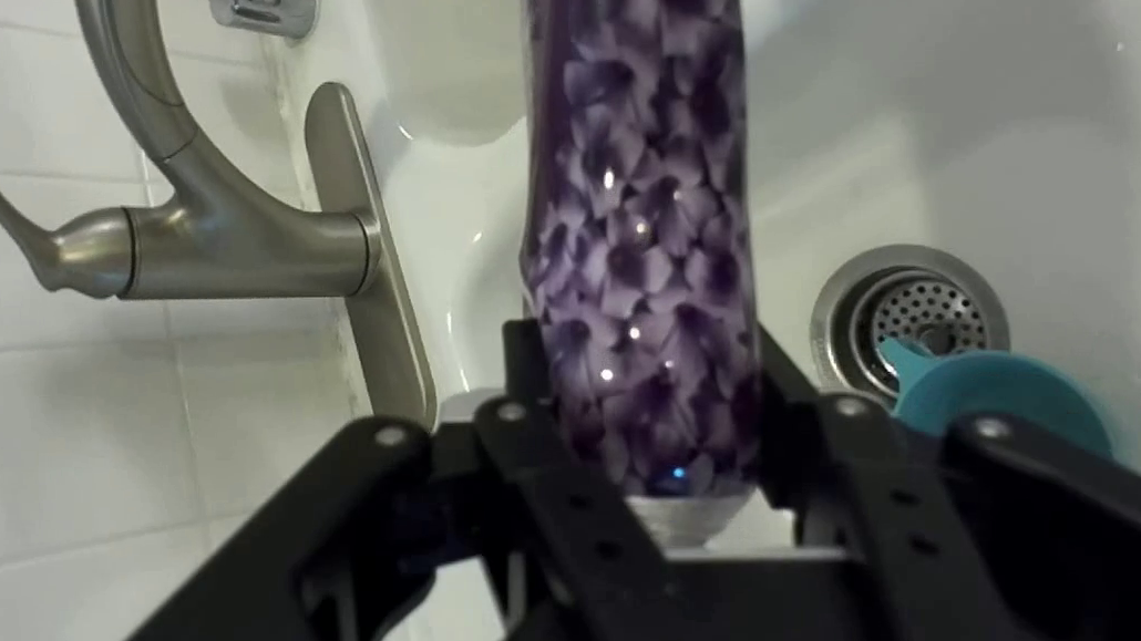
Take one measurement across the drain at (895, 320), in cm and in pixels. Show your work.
Real size ≈ 10.0 cm
Endpoints: (814, 361), (981, 278)
Size in pixels = √((981 − 814)² + (361 − 278)²) = 186 px
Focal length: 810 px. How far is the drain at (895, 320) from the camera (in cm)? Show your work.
Depth = focal length × real size / size in pixels = 810 × 10.0 / 186 = 43.5 cm
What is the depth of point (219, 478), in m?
0.475
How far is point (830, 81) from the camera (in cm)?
45.3
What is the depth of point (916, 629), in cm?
7.4
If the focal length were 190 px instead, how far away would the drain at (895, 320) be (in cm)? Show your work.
Depth = focal length × real size / size in pixels = 190 × 10.0 / 186 = 10.2 cm
